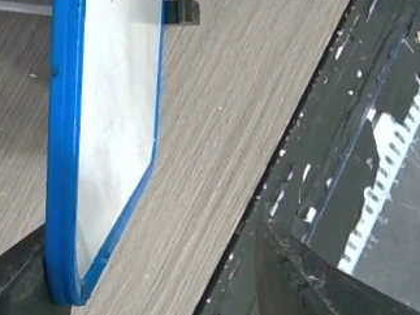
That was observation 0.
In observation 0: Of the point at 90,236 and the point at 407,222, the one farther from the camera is the point at 407,222.
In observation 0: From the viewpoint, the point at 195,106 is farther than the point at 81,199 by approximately 23.8 cm.
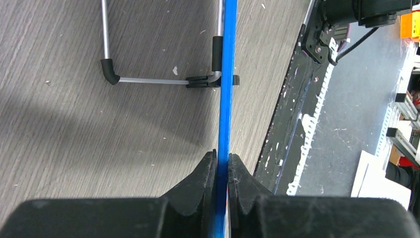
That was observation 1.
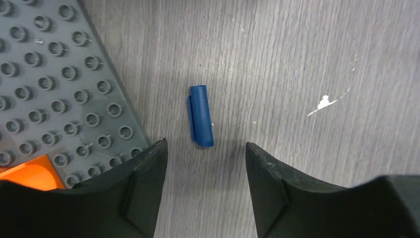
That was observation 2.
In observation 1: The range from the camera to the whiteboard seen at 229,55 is 12.2 cm.
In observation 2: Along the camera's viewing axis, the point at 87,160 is 14.7 cm out.
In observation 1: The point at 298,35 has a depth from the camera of 44.5 cm.
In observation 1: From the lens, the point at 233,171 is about 10.9 cm away.
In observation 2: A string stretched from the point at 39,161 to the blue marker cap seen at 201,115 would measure 10.8 cm.
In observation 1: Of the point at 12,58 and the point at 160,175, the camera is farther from the point at 160,175.
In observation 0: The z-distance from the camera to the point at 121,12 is 14.9 cm.
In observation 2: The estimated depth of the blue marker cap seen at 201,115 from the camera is 14.5 cm.
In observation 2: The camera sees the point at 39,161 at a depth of 13.7 cm.
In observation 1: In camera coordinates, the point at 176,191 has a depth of 8.4 cm.
